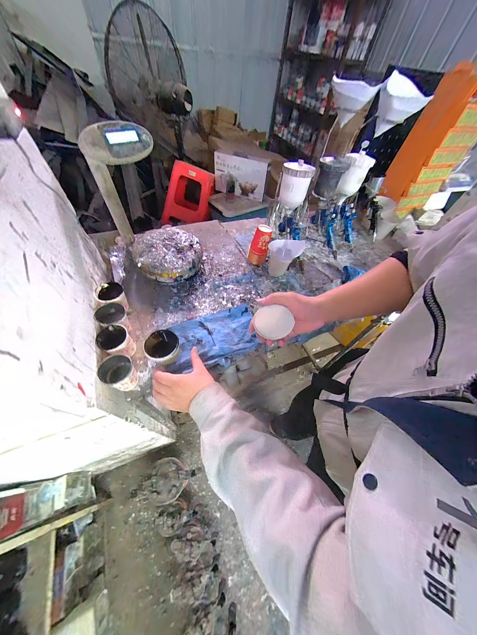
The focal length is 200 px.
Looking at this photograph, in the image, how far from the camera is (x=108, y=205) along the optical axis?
0.599 meters

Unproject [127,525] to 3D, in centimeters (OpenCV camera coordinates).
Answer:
(-50.1, 94.3, 90.6)

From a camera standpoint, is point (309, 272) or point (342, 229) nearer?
point (309, 272)

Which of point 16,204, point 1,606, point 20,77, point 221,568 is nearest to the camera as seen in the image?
point 16,204

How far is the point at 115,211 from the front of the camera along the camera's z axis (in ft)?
2.034

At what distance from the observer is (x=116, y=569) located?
31.99 inches

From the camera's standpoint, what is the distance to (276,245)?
0.707 m

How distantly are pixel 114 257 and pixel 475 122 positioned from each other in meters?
1.279

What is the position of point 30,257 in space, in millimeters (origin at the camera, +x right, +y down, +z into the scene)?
(-327, -94, 314)

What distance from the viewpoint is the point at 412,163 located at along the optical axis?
0.716m

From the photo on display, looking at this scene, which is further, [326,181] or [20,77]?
[20,77]

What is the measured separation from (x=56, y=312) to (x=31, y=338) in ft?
0.296

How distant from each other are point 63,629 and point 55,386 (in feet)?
2.705

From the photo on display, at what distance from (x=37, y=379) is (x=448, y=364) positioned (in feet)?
1.640

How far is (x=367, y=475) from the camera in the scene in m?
0.203

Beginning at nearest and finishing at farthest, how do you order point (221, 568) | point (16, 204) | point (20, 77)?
point (16, 204) → point (221, 568) → point (20, 77)

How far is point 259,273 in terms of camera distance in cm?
74.3

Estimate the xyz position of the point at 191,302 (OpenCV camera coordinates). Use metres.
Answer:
(-0.152, -0.047, 0.642)

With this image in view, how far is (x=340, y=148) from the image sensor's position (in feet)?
2.930

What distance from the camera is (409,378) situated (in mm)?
255

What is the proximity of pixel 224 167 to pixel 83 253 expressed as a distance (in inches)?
54.89

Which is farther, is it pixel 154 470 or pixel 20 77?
pixel 20 77

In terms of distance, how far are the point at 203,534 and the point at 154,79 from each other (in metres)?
2.403
